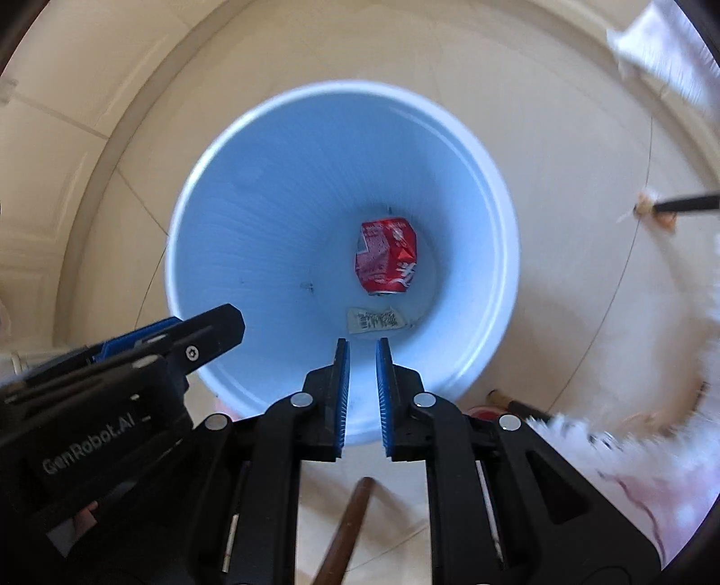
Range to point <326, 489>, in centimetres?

roughly 39.6 cm

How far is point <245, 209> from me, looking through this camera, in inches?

roughly 9.2 in

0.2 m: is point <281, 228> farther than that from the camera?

yes

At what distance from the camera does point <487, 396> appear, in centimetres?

roughly 36.3 cm

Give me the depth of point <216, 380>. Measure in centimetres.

roughly 17.2 cm

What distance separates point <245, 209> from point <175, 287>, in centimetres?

roughly 9.6 cm

